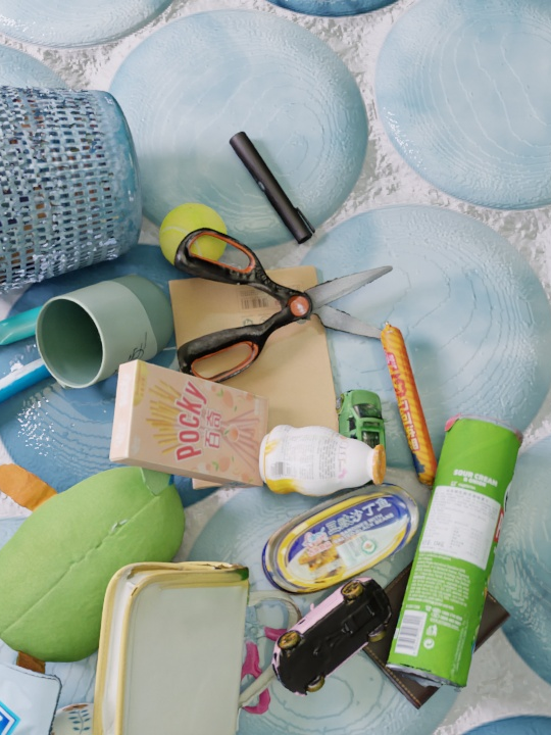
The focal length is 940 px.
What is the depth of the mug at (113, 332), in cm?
85.6
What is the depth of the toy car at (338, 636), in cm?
81.0
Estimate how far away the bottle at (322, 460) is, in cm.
83.5
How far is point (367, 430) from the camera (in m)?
0.858
